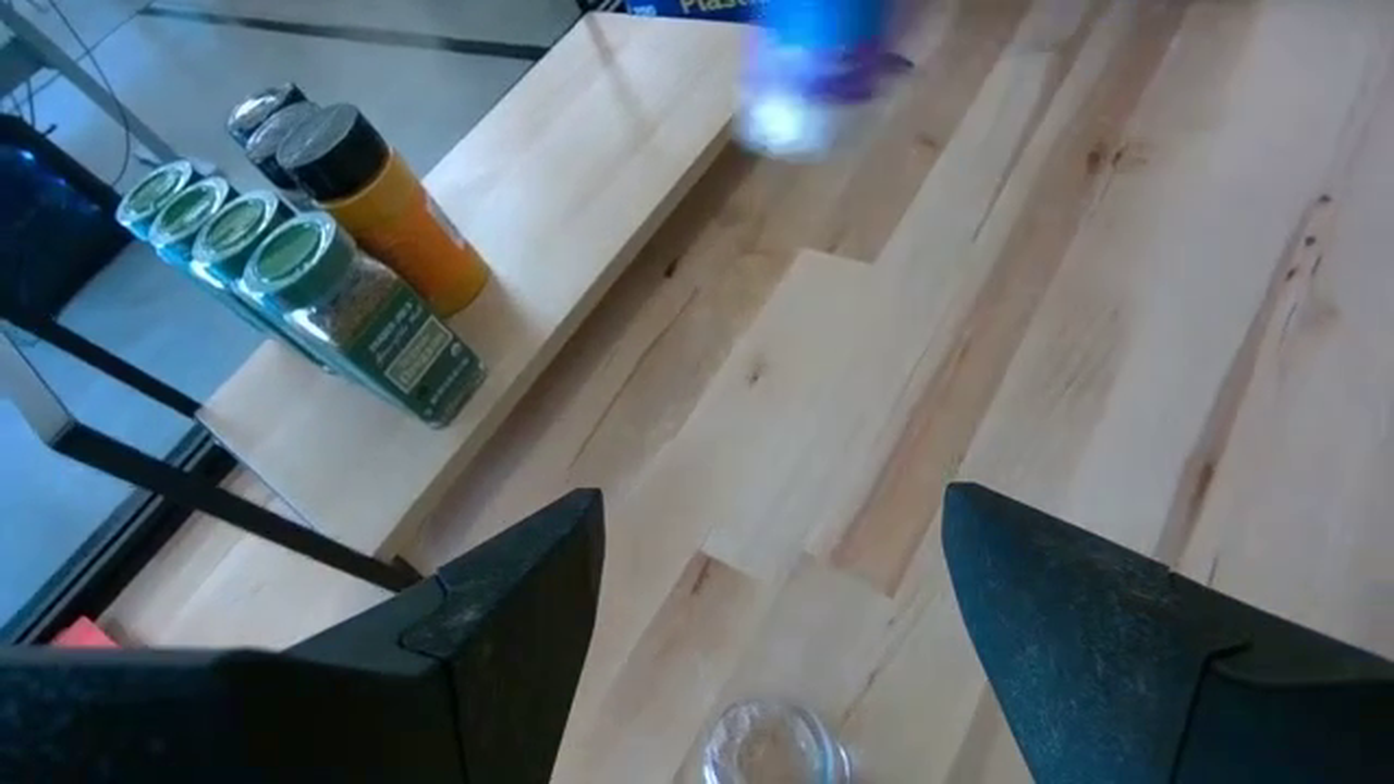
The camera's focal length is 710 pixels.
1. Would you mind estimating how wide the green lid at pixel [308, 253] is? Tell me briefly.
37 mm wide.
2. how long is the green-lidded spice jar at pixel [345, 301] actually, not in the image
Tell me briefly.
Looks like 109 mm.
3. In this picture, how far from the camera is the green lid at pixel [308, 253]? Tell me briefly.
It's 278 mm away.
4. Grasp planning: width of the green-lidded spice jar at pixel [345, 301]? Tell me briefly.
It's about 41 mm across.
5. Judging by the image, how wide do you think the black lid at pixel [332, 153] is? Tell me briefly.
Just about 44 mm.
